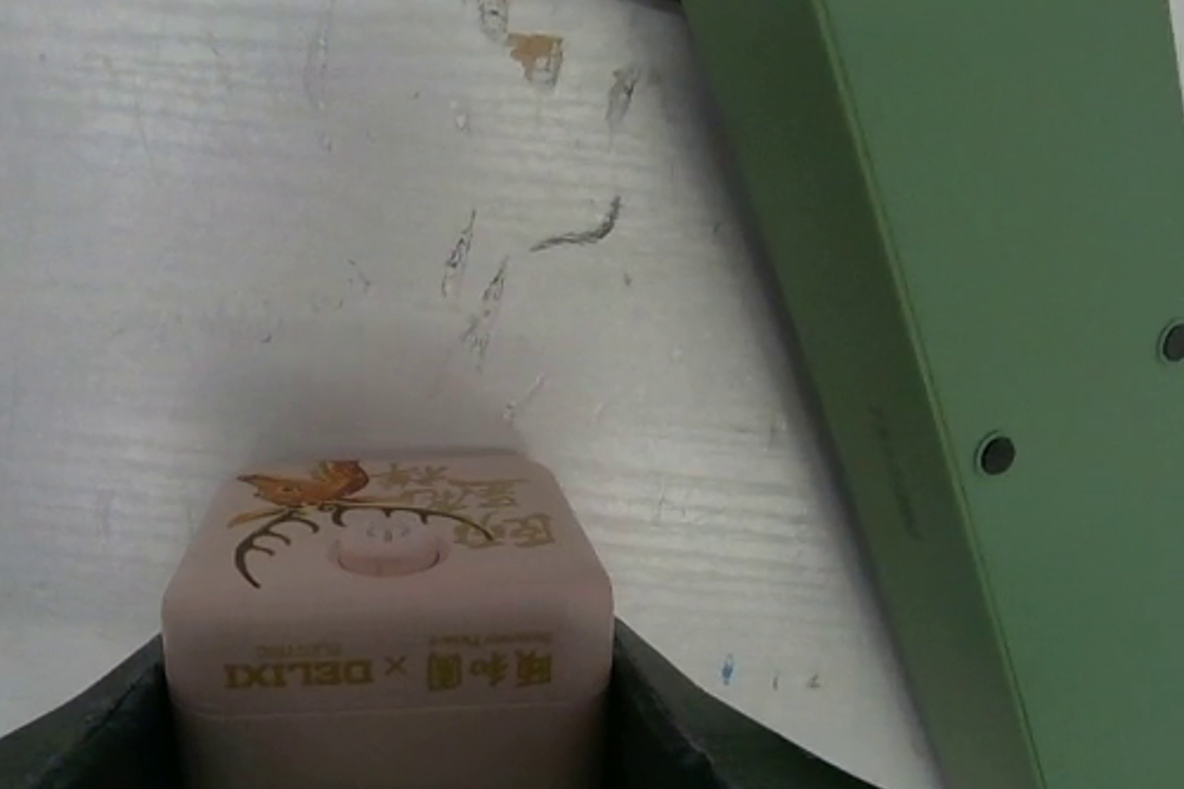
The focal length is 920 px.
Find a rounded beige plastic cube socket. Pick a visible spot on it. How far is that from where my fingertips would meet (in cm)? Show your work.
Where the fingertips would meet: pixel (406, 627), depth ≈ 14.8 cm
Rounded beige plastic cube socket: pixel (386, 627), depth ≈ 10.7 cm
Forward = object depth - fingertip depth = 10.7 - 14.8 = -4.1 cm
Right of the fingertips ≈ 0.0 cm
Down from the fingertips ≈ -0.7 cm
Distance = √(forward² + right² + down²) = √((-4.1)² + 0.0² + (-0.7)²) = 4.2 cm
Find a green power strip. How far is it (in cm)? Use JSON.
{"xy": [944, 79], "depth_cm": 10.8}
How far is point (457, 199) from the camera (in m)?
0.148
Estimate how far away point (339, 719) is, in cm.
11.0
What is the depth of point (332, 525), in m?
0.125
